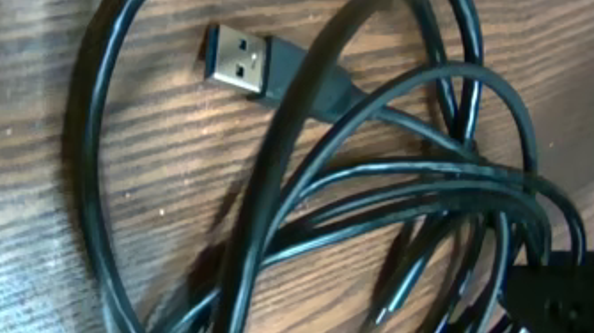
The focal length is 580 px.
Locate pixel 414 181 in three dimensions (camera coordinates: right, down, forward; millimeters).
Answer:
(33, 5, 172)

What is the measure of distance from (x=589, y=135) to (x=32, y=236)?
213 millimetres

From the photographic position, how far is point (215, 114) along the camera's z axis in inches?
5.26

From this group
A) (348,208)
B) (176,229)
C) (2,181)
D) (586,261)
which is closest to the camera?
(2,181)

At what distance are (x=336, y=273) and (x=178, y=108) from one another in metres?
0.079

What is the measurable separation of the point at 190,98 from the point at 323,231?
0.172 feet

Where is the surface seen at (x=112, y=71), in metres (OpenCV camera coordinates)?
(-0.038, -0.019, 0.115)

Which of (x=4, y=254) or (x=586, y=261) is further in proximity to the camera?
(x=586, y=261)

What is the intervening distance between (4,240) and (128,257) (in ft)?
0.096

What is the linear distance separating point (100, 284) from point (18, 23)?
6.0 cm

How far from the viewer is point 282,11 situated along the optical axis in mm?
136

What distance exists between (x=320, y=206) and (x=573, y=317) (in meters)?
0.092

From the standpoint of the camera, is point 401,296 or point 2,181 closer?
point 2,181

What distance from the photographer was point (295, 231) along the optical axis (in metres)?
0.154

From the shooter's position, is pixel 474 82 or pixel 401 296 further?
pixel 401 296

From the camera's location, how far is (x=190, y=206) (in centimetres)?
13.8

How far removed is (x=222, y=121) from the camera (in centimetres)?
13.5

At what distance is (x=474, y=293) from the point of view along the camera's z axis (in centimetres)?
22.7

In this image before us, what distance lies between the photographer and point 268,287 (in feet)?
0.538

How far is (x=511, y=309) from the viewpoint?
204 mm

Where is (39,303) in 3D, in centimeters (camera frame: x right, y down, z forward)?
(-5.8, 3.1, 12.2)

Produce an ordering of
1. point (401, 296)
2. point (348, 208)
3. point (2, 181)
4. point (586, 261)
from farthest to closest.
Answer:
point (586, 261), point (401, 296), point (348, 208), point (2, 181)

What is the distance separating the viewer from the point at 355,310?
7.56 inches
